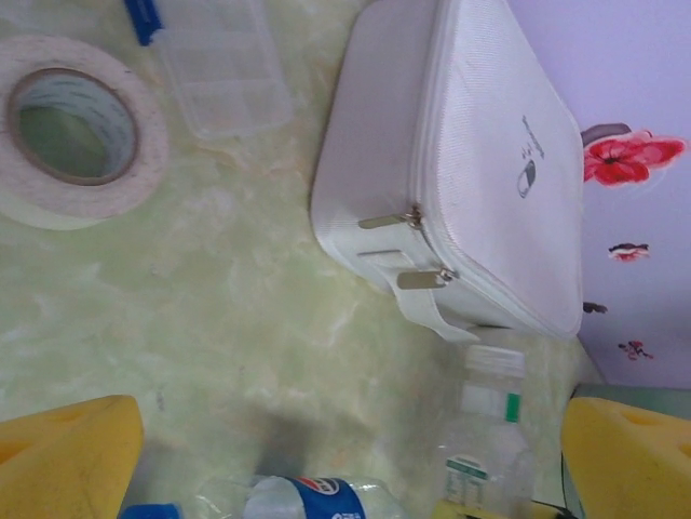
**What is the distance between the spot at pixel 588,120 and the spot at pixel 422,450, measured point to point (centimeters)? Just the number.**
34.9

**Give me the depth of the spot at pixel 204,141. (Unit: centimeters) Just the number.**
22.8

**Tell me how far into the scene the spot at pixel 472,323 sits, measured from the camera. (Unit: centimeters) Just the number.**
34.8

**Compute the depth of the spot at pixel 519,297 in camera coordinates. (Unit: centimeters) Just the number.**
28.6

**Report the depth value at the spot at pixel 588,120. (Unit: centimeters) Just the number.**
41.5

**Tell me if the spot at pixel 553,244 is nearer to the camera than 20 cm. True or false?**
false

